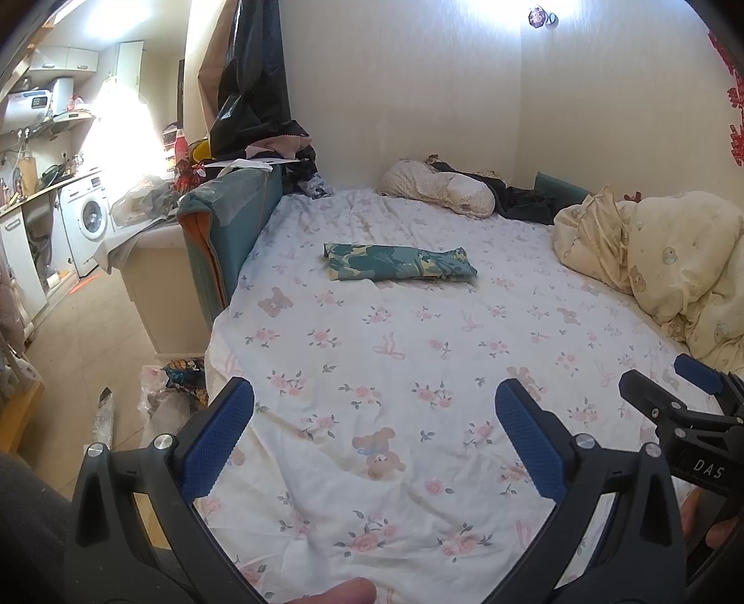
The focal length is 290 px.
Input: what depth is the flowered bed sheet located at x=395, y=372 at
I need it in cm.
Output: ~39.6 cm.
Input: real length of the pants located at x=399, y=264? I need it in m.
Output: ~0.330 m.
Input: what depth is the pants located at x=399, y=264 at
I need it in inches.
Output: ~23.9 in.
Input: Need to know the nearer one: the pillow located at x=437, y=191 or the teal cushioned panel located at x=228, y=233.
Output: The teal cushioned panel.
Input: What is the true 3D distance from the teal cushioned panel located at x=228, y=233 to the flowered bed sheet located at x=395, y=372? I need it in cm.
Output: ~36.3 cm.
